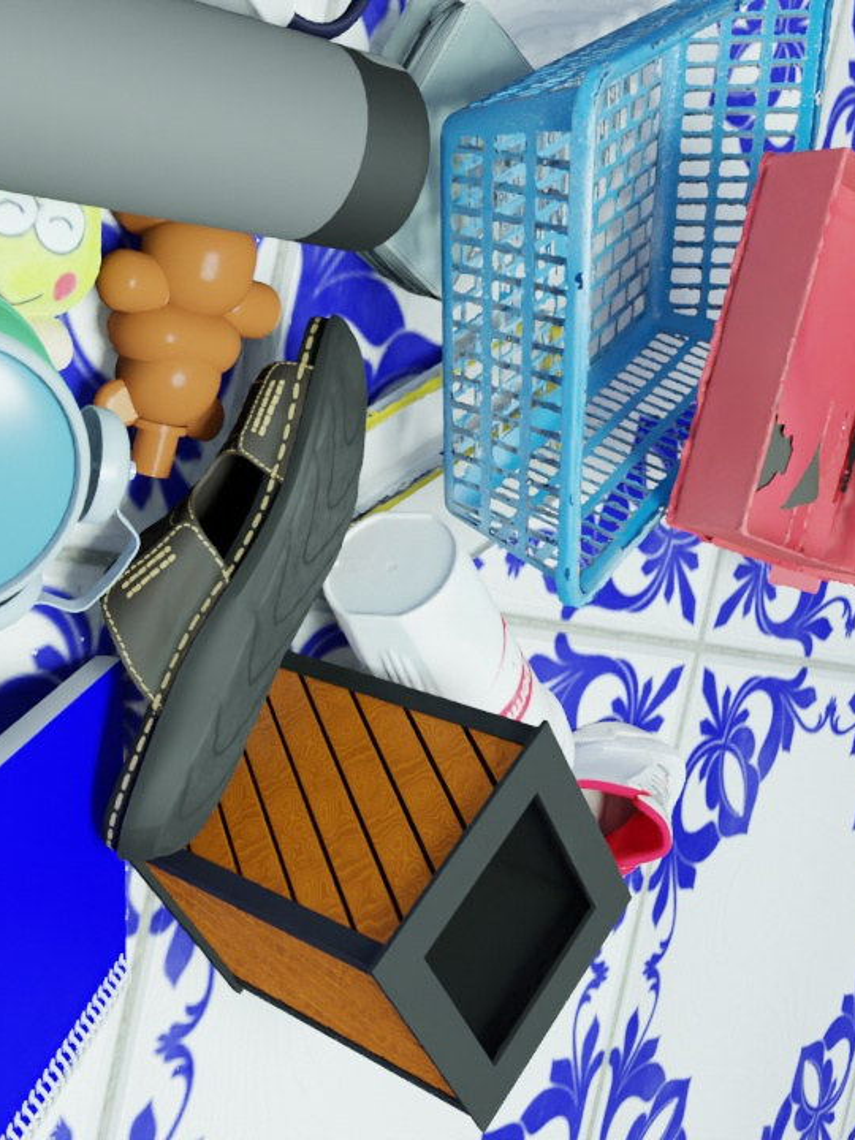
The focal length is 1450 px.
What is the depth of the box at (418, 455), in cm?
81.8
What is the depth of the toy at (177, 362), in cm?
65.4
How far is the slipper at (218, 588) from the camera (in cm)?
67.4
